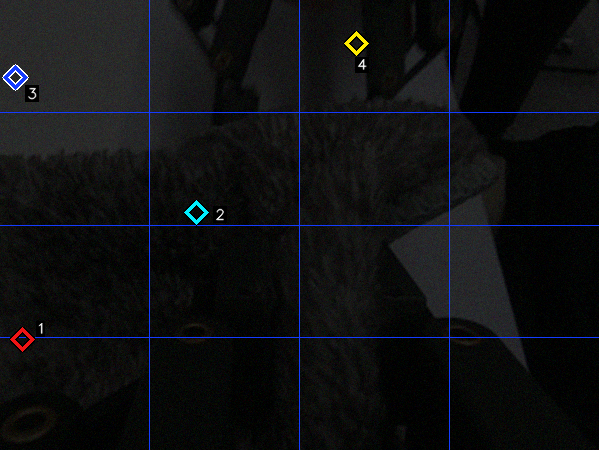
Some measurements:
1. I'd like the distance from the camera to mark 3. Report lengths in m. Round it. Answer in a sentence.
The image puts mark 3 at a depth of 0.22 m.
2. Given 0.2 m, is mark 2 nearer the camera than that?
yes
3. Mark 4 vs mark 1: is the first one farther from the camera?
yes
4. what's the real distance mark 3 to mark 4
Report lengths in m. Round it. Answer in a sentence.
The direct distance between mark 3 and mark 4 works out to 0.18 m.
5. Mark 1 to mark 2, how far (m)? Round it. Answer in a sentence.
distance from mark 1 to mark 2 is roughly 0.05 m
